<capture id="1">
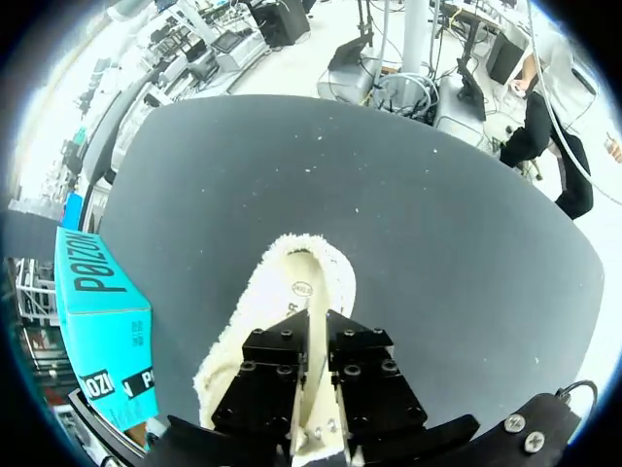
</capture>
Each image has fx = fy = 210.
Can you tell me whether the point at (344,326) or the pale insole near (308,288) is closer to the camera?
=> Closer: the point at (344,326)
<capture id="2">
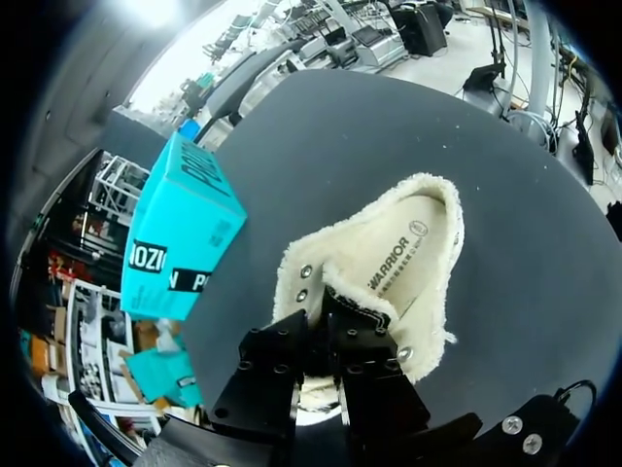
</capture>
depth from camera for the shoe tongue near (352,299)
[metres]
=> Close to 0.110 m.
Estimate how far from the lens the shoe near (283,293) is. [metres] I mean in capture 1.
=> Its depth is about 0.149 m.
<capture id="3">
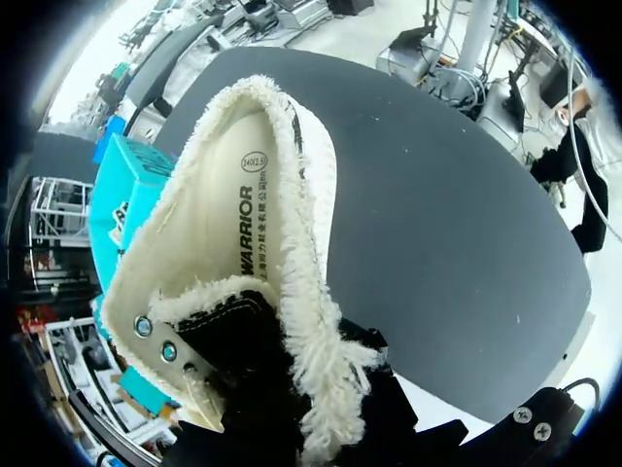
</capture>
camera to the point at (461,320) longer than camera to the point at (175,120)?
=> No
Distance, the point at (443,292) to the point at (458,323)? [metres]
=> Roughly 0.056 m in a straight line.
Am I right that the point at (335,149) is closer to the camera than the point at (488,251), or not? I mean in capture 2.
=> No
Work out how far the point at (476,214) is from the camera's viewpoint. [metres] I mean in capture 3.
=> Roughly 0.215 m.
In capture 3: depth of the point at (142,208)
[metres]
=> 0.201 m, roughly.
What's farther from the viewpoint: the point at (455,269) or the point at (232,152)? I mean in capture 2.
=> Farther: the point at (232,152)
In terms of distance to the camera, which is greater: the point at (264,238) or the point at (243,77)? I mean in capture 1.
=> It's the point at (243,77).
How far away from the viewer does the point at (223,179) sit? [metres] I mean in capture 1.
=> The camera is 0.224 m from the point at (223,179).
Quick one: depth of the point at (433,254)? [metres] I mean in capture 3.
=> Depth: 0.232 m.
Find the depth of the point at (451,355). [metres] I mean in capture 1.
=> Close to 0.144 m.
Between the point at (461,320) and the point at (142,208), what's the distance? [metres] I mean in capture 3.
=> The distance is about 0.461 m.
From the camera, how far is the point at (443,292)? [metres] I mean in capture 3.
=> It's about 0.226 m away.
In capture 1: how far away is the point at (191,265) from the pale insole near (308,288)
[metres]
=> Close to 0.160 m.
